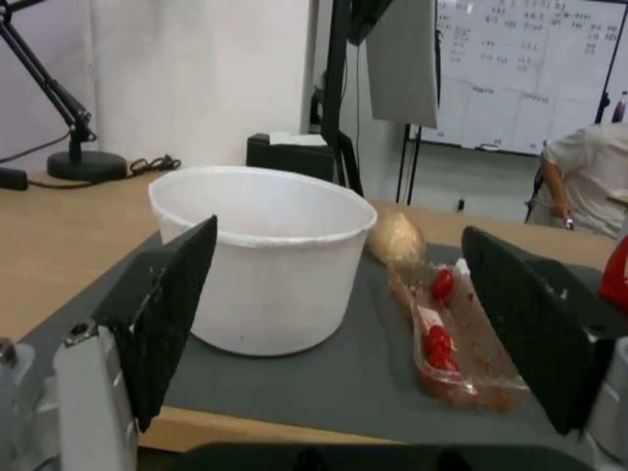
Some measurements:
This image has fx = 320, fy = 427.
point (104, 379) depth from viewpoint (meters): 0.066
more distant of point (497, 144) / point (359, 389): point (497, 144)
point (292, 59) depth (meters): 0.792
